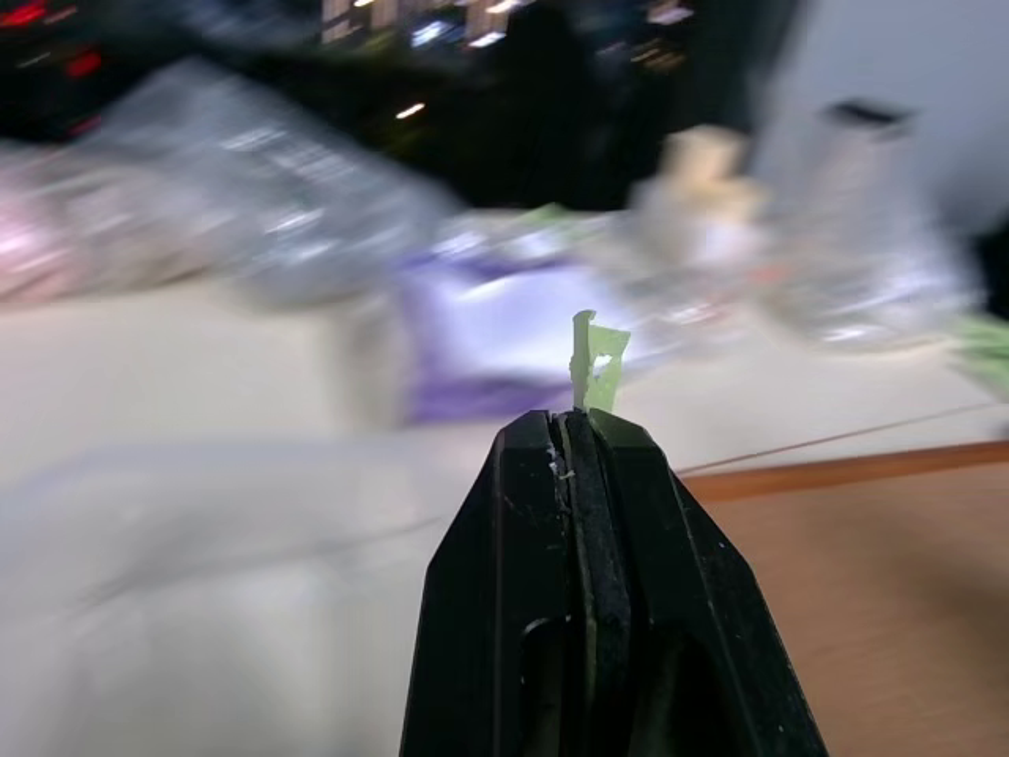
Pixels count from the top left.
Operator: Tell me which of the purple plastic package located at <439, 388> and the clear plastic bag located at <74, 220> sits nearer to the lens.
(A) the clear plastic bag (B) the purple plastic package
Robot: (B)
